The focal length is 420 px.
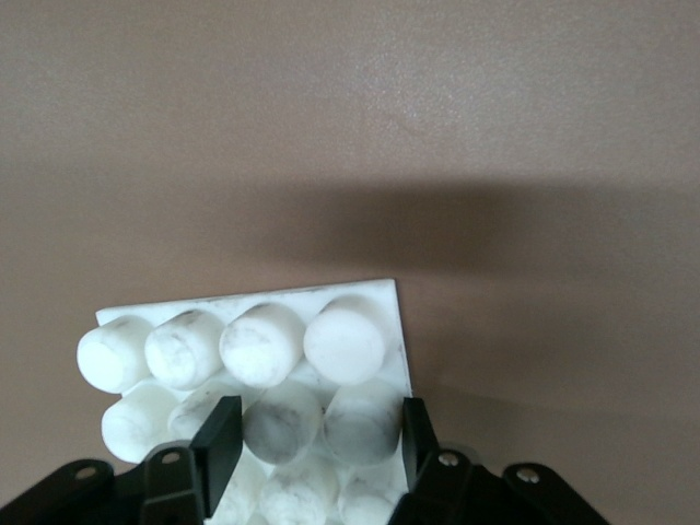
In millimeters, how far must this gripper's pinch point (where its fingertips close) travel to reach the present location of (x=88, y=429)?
118

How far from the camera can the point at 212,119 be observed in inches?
5.78

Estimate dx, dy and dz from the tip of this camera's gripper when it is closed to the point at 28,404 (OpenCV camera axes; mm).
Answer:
(-143, 7, 36)

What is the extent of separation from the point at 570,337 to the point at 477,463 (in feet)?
0.183

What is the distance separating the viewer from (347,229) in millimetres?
145

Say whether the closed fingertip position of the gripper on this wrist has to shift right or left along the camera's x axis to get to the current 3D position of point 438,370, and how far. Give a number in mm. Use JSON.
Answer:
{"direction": "right", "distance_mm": 41}

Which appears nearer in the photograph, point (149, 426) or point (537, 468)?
point (537, 468)

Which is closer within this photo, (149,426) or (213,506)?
(213,506)

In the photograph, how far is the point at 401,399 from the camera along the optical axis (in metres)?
0.149

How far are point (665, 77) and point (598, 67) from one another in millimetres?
17

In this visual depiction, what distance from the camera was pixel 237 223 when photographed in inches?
6.06

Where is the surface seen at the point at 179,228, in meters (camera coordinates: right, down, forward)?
(-0.065, -0.014, 0.160)

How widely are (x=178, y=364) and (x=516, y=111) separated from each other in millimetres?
141

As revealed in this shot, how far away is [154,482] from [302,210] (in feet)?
0.297

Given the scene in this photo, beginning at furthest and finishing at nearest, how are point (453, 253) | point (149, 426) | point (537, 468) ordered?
point (149, 426)
point (453, 253)
point (537, 468)

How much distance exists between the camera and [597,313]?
0.435 ft

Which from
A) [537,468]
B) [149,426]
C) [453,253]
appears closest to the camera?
[537,468]

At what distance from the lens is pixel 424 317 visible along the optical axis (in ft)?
0.480

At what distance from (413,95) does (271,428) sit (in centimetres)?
11.9

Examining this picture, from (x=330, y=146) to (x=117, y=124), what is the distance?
83 millimetres

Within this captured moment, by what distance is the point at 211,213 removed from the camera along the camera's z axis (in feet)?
0.510

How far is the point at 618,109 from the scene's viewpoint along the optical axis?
0.119 m

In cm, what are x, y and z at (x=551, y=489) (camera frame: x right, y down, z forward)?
(4.7, 5.3, 9.9)

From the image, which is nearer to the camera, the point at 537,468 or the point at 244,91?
the point at 537,468

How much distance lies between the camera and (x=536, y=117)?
12.4 centimetres

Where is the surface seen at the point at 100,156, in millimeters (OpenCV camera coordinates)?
(-97, -41, 161)

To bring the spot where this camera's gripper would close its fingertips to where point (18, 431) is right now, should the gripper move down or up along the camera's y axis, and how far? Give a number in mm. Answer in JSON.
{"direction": "down", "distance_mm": 22}
